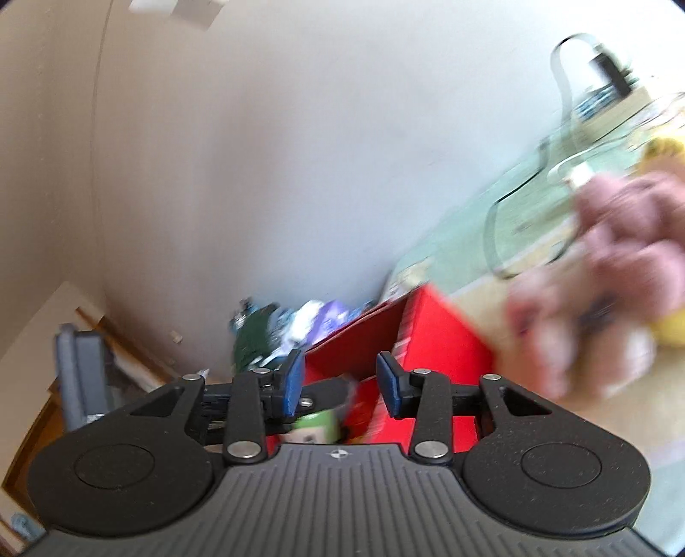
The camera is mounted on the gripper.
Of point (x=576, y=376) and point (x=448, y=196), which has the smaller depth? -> Point (x=576, y=376).
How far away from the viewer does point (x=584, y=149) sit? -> 379 mm.
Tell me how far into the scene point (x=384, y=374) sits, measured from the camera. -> 119 mm.
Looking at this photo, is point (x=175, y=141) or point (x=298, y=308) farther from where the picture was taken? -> Point (x=298, y=308).
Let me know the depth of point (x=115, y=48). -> 615 mm.
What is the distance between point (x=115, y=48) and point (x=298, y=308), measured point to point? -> 1132 mm.
